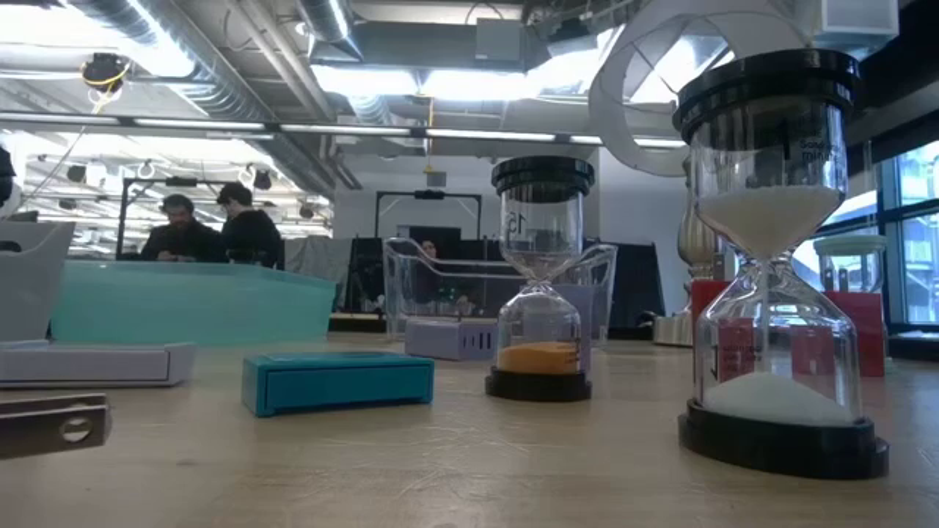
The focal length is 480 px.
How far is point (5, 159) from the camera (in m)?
0.407
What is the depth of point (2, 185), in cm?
40.6
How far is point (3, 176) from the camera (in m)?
0.408
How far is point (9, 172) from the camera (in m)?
0.406
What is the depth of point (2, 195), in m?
0.408
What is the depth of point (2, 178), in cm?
40.6
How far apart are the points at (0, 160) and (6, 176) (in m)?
0.015
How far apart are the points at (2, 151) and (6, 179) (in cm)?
2.3
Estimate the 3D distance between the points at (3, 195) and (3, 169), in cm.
2.4
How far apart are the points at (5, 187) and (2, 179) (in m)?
0.006
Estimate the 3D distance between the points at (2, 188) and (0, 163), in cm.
2.1
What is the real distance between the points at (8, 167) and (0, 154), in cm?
1.1
